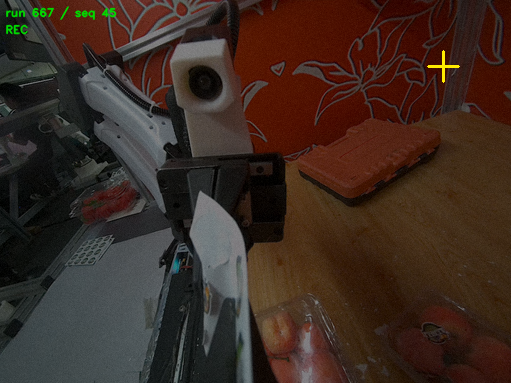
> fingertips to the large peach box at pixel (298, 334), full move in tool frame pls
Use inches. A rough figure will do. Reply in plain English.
3 inches to the right, 7 inches down and 4 inches forward.
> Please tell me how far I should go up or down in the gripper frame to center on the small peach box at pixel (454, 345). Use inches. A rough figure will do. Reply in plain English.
Go 6 inches down.
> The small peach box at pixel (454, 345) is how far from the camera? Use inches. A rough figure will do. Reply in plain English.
The camera is 9 inches from the small peach box at pixel (454, 345).
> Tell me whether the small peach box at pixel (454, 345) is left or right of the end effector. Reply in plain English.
The small peach box at pixel (454, 345)? right.
